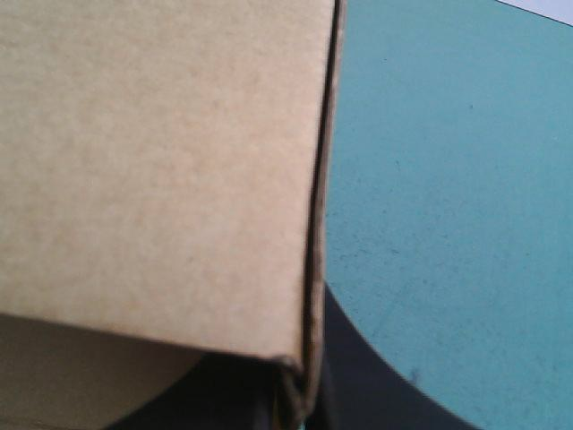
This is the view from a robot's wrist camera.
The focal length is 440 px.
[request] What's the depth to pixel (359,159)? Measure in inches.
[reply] 12.8
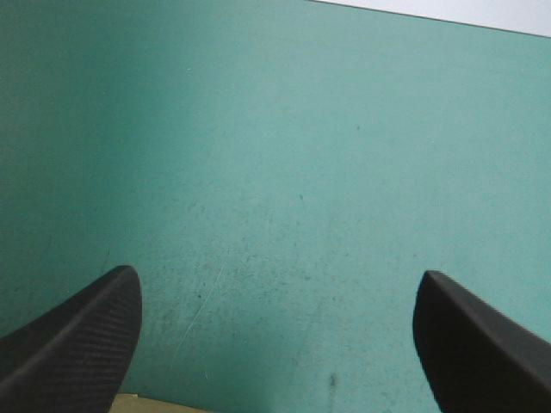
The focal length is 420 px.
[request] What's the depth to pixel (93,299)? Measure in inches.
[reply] 3.8
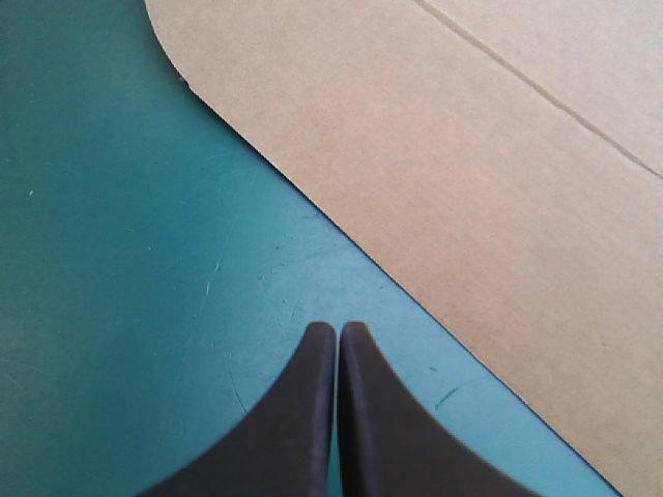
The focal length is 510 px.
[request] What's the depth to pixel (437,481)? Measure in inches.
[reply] 2.4
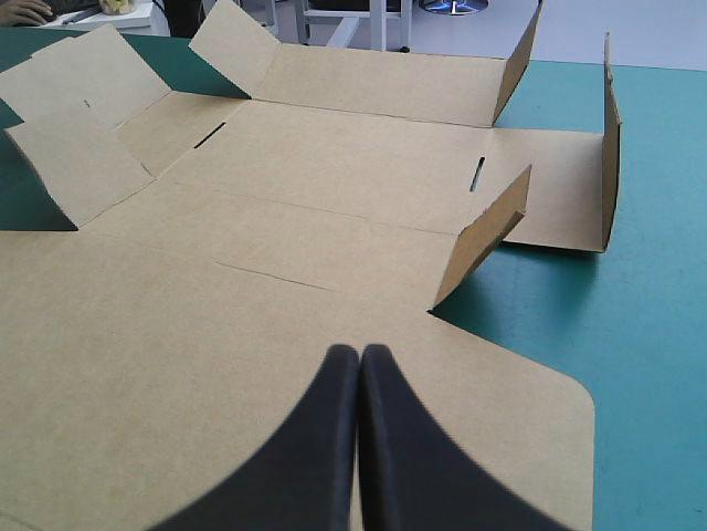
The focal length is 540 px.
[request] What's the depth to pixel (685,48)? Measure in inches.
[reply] 103.6
